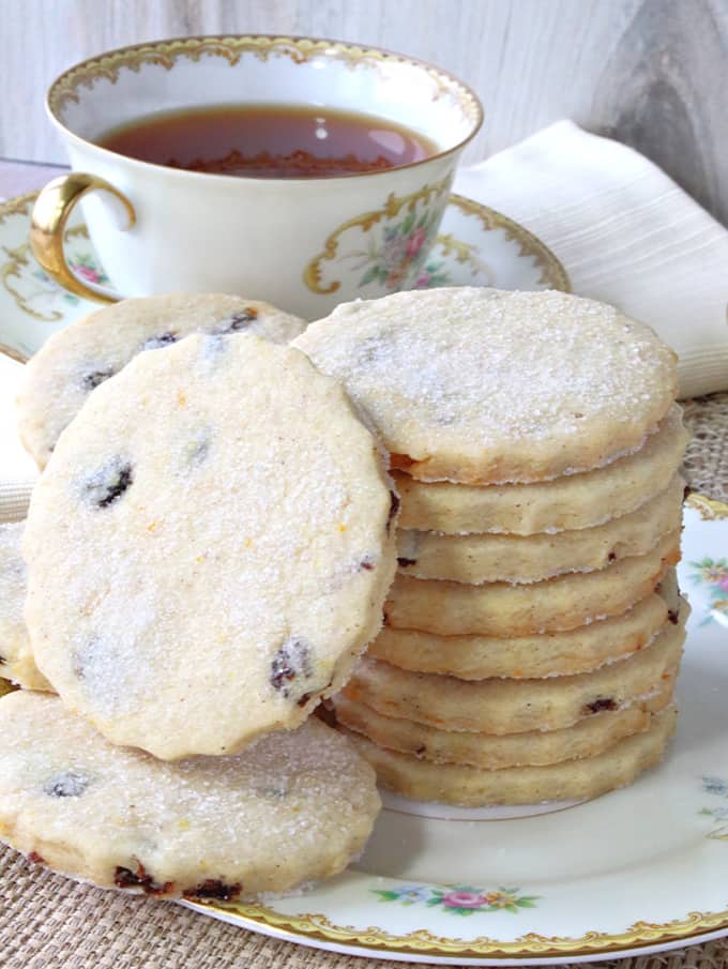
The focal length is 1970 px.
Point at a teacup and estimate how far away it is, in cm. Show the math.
Position in the image: (237, 210)
Edge pixels: (41, 194), (455, 165)
Size in pixels = √((455 − 41)² + (194 − 165)²) = 415 px
Real size ≈ 9.3 cm
Distance from the camera = focal length × real size ÷ size in pixels = 1970 × 9.3 ÷ 415 = 44.1 cm
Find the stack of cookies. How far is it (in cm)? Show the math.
Position in the image: (517, 542)
Edge pixels: (504, 293), (530, 799)
Size in pixels = √((530 − 504)² + (799 − 293)²) = 507 px
Real size ≈ 8.5 cm
Distance from the camera = focal length × real size ÷ size in pixels = 1970 × 8.5 ÷ 507 = 33.0 cm
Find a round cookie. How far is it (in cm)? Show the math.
Position in the image: (207, 547)
Edge pixels: (139, 746), (274, 345)
Size in pixels = √((274 − 139)² + (746 − 345)²) = 423 px
Real size ≈ 7.0 cm
Distance from the camera = focal length × real size ÷ size in pixels = 1970 × 7.0 ÷ 423 = 32.6 cm
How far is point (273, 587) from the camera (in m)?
0.319
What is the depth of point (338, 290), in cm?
44.9
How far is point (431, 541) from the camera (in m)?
0.325
